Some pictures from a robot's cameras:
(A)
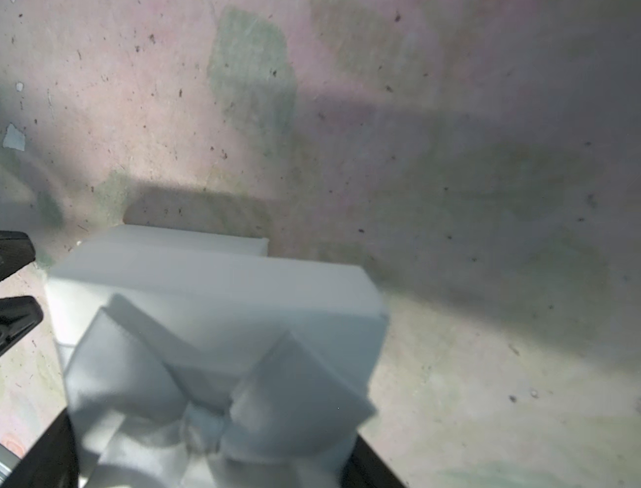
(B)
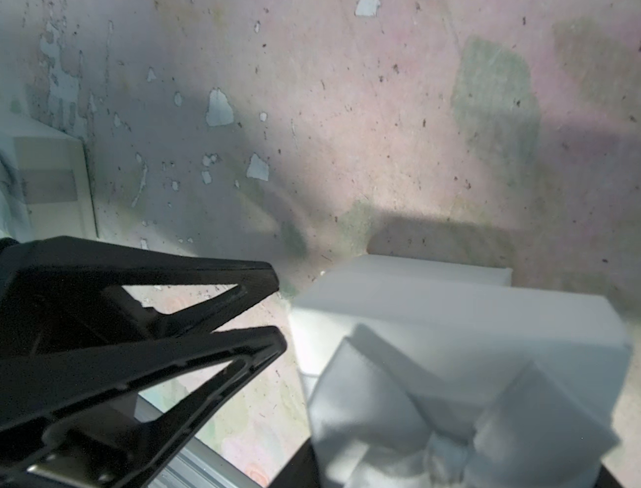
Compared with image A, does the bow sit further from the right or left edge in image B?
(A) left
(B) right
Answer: (A)
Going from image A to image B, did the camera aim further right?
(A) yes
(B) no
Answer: (B)
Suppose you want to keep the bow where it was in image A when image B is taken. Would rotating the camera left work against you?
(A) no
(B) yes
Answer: (B)
